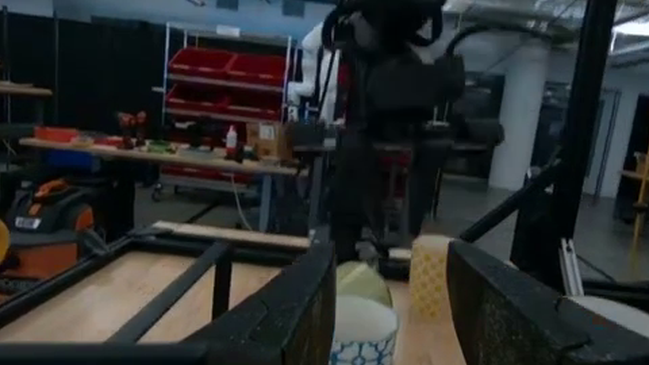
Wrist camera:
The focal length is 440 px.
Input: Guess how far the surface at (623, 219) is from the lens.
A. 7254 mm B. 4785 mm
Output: B. 4785 mm
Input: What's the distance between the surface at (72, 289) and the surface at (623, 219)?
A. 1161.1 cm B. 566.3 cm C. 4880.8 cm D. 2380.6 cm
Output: B. 566.3 cm
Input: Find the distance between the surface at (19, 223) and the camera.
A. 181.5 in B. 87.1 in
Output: B. 87.1 in
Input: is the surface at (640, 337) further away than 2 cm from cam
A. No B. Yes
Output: B. Yes
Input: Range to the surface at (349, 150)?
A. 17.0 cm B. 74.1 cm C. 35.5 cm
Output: C. 35.5 cm
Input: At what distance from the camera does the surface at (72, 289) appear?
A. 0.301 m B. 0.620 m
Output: B. 0.620 m
